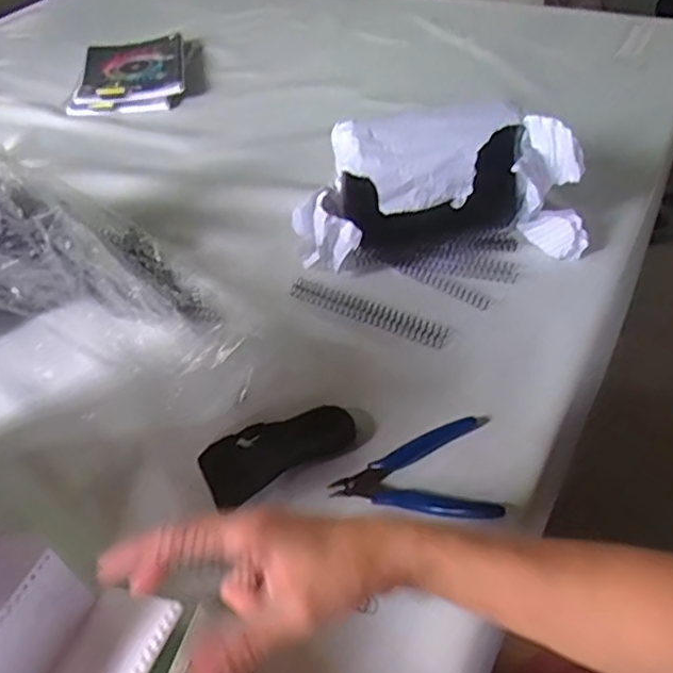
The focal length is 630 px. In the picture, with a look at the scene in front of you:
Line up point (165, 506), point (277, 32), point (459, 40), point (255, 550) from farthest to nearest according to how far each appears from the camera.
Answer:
point (277, 32) → point (459, 40) → point (165, 506) → point (255, 550)

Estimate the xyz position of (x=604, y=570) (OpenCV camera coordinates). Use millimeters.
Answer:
(137, 120, 318)

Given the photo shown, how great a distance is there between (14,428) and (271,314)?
0.24 m

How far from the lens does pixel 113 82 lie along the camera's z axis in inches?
35.87

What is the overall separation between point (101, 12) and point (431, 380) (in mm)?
1203

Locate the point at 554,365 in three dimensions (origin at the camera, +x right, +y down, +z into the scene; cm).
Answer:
(19.4, 2.6, 55.8)

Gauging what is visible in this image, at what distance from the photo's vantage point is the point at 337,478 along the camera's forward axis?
1.556 feet

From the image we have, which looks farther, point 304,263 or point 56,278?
point 304,263

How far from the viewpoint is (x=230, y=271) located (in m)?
0.66

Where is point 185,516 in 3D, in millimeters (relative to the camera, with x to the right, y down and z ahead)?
(-112, 134, 472)

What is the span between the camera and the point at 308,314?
0.60 metres

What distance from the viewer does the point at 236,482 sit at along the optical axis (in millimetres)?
486

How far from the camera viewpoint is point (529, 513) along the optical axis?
17.47 inches

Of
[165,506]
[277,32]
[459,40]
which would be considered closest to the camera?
[165,506]

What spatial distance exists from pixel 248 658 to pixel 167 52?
0.94m

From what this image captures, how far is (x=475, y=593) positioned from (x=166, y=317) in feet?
1.23

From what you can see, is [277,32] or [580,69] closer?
[580,69]

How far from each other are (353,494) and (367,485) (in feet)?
0.05

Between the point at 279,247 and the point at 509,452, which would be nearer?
the point at 509,452

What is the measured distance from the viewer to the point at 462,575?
0.32 meters

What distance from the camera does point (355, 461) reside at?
1.589 ft

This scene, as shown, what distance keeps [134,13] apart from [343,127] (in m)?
0.95

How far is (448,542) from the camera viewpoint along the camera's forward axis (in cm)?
32.1
